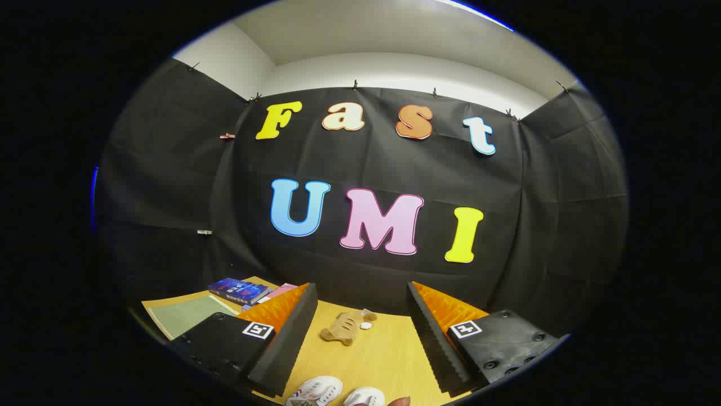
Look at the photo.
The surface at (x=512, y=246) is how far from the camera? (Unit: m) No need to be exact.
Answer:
0.76 m
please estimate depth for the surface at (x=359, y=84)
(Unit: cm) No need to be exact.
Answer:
93 cm
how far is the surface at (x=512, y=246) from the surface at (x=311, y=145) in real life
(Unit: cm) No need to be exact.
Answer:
125 cm
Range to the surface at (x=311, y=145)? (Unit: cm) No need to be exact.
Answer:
90 cm
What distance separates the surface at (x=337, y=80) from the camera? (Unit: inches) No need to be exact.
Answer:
38 in
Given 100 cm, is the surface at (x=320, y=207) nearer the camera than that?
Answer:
Yep
